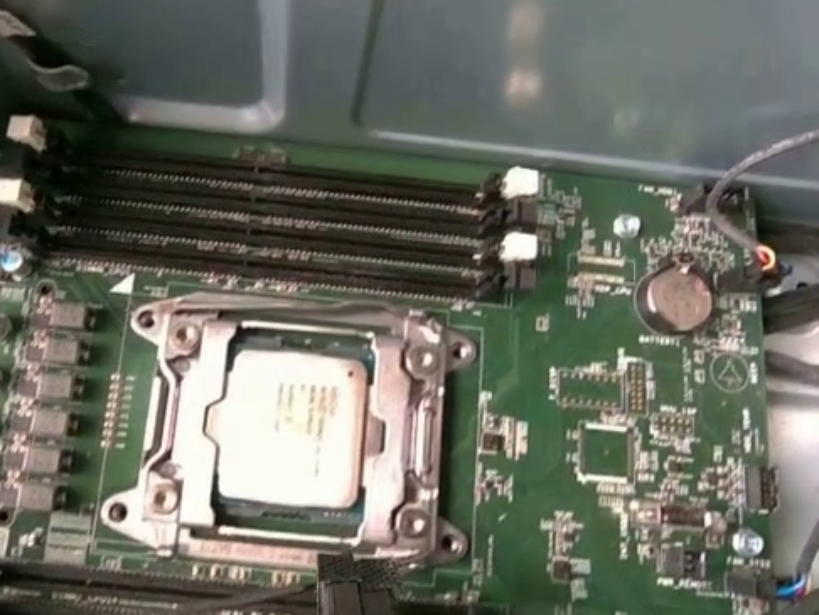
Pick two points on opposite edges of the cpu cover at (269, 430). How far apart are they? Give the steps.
Physical size ~ 8.4 cm
Endpoints: (147, 421), (441, 443)
Apparent size = sqrt((441 - 147)**2 + (443 - 421)**2) = 295 px
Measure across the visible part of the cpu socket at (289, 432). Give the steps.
Physical size ~ 7.5 cm
Endpoints: (282, 564), (298, 300)
Apparent size = sqrt((298 - 282)**2 + (564 - 300)**2) = 264 px
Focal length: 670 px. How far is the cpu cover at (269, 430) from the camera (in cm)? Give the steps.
Depth = focal length * physical size / apparent size = 670 * 8.4 / 295 = 19.1 cm
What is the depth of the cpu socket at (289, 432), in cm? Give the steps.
Depth = focal length * physical size / apparent size = 670 * 7.5 / 264 = 19.0 cm
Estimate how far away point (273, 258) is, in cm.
20.3
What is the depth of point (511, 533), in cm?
19.1
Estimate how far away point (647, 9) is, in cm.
14.6
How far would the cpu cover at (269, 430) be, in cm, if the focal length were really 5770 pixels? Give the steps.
Depth = focal length * physical size / apparent size = 5770 * 8.4 / 295 = 164.3 cm
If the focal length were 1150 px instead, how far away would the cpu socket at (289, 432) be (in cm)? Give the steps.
Depth = focal length * physical size / apparent size = 1150 * 7.5 / 264 = 32.7 cm
